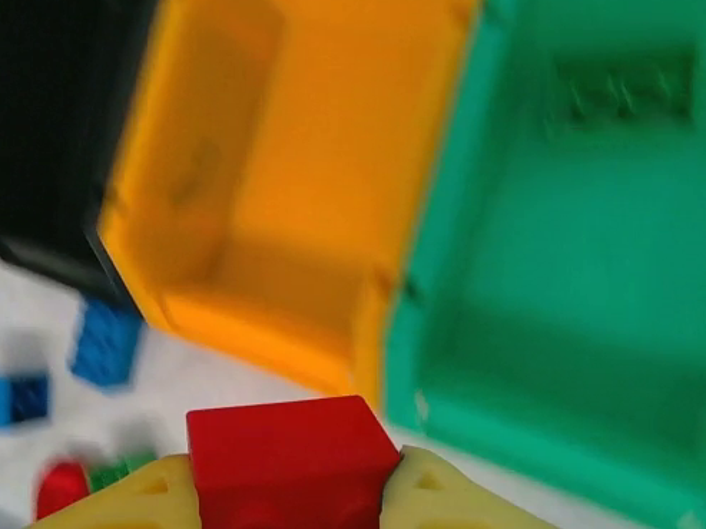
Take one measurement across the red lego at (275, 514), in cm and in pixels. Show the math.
Physical size: about 2.4 cm
Edges: (202, 521), (380, 506)
Size in pixels = sqrt((380 - 202)^2 + (521 - 506)^2) = 179 px
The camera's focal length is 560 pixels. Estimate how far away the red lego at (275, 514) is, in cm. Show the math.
Distance from the camera = focal length * physical size / size in pixels = 560 * 2.4 / 179 = 7.5 cm
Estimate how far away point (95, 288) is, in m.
0.287
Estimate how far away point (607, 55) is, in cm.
21.4
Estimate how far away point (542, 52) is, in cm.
22.3
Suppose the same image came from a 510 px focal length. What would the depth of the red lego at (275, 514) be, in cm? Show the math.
Distance from the camera = focal length * physical size / size in pixels = 510 * 2.4 / 179 = 6.8 cm
